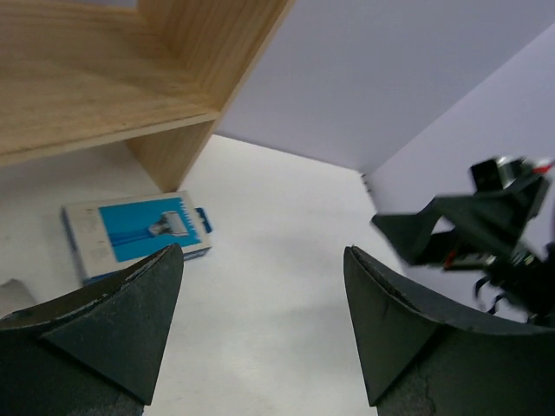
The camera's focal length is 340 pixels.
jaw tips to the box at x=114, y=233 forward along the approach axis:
192 mm.
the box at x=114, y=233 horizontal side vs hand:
Left.
